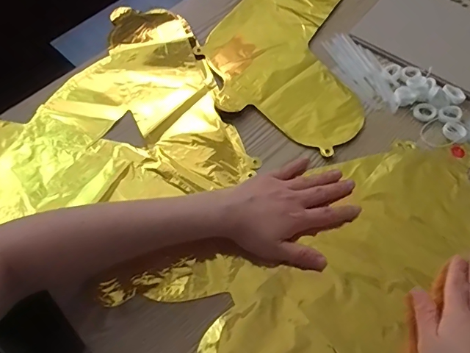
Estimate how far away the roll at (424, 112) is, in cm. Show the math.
Endpoints: (412, 112), (437, 112)
True span ≈ 3.1 cm
Span in pixels = 437 - 412 = 25 px
Focal length ≈ 410 px
Distance from the camera = focal length · true span / span in pixels = 410 · 3.1 / 25 = 50.8 cm
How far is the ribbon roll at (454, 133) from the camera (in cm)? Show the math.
Endpoints: (442, 132), (467, 132)
True span ≈ 3.0 cm
Span in pixels = 467 - 442 = 25 px
Distance from the camera = focal length · true span / span in pixels = 410 · 3.0 / 25 = 49.2 cm
